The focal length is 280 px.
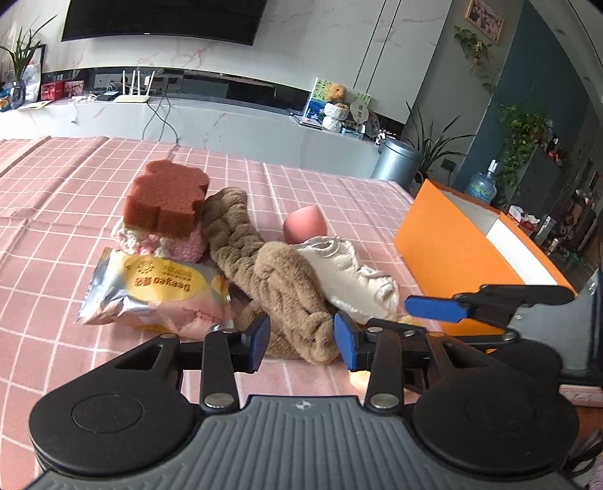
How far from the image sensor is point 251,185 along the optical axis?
1.454ft

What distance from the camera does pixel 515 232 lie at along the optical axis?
1.284 feet

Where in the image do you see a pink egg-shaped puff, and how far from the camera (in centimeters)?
[304,225], 31.6 centimeters

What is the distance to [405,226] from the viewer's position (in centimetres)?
39.9

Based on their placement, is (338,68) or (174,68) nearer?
(174,68)

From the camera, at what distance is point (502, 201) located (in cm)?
208.6

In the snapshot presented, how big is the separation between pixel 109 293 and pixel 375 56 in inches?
72.88

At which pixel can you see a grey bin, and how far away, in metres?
(396, 163), 1.440 metres

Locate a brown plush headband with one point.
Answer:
[264, 271]

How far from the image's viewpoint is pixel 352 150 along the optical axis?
155.8cm

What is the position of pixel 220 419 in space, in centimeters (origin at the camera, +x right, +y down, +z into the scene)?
(-1.8, 3.7, 5.2)

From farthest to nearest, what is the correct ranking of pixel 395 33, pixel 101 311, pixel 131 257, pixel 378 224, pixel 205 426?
pixel 395 33
pixel 378 224
pixel 131 257
pixel 101 311
pixel 205 426

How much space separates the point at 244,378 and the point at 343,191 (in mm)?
420

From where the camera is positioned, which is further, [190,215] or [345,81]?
[345,81]

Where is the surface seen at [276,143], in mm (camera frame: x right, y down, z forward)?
(-142, -576, 1437)

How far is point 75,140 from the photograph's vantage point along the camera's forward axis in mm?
427

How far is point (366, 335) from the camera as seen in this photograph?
0.102m

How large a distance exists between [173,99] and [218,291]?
146.5cm

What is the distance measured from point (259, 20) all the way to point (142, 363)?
1.609m

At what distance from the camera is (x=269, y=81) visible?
1424 millimetres

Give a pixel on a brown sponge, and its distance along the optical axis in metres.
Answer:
[166, 203], 0.222 metres

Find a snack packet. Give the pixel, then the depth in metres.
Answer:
(158, 290), 0.189 metres
